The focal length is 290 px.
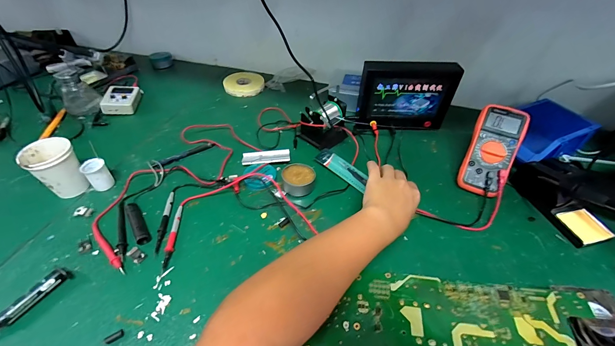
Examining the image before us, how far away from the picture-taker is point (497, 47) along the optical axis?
0.659m

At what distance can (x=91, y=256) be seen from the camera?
43.8 cm

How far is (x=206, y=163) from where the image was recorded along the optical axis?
0.588 metres

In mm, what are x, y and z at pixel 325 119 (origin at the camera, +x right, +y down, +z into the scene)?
(36, -109, 580)

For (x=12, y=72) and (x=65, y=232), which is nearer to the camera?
(x=65, y=232)

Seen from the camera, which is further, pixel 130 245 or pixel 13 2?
pixel 13 2

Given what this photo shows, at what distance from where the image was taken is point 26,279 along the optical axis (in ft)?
1.350

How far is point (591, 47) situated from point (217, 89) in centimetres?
95.8

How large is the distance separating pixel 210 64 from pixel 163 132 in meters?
0.357

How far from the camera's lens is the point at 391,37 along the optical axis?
0.718m

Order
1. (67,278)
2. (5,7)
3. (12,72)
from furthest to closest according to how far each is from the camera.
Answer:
(5,7), (12,72), (67,278)

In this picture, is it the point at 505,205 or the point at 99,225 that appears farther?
the point at 505,205

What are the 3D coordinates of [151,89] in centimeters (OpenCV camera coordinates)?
(-43.5, -23.4, 79.8)

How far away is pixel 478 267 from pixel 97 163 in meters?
0.672

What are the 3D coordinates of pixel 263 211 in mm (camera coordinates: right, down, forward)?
(-79, 68, 509)

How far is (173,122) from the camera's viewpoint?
2.266 ft

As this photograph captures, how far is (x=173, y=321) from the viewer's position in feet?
1.237

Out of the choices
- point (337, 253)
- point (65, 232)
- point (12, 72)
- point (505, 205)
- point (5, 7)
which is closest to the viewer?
point (337, 253)

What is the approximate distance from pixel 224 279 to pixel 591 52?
98.5 centimetres

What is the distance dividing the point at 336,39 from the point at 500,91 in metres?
0.439

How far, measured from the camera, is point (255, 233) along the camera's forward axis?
1.567ft

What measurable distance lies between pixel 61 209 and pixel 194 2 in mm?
638

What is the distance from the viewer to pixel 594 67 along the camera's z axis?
72.9 centimetres
